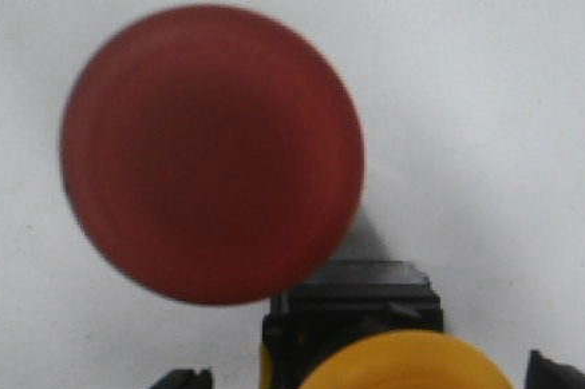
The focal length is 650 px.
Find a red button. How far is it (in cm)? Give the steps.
Pixel: (212, 138)
Edges: (62, 155), (362, 155)
Apparent size = 362 − 62 = 300 px
Real size ≈ 3.7 cm
Depth = focal length × real size / apparent size = 650 × 3.7 / 300 = 8.0 cm
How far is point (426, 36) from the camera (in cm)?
15.9
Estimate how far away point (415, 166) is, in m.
0.17
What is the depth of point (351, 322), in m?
0.13
